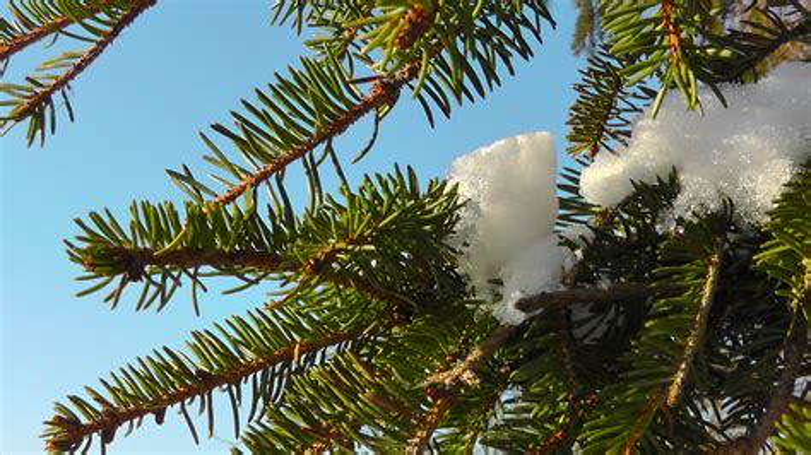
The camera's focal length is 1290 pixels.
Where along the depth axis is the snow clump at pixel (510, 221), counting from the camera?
Somewhere near 49.5 centimeters.
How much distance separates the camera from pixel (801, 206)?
Its depth is about 43.2 centimeters.
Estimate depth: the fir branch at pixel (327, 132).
The fir branch at pixel (327, 132) sits about 47.2 centimeters away.
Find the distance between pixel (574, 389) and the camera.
It's about 45.9 centimeters away.
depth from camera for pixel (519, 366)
Somewhere near 47.7 centimeters.
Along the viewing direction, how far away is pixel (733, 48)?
Pixel (733, 48) sits about 49.0 centimeters away.
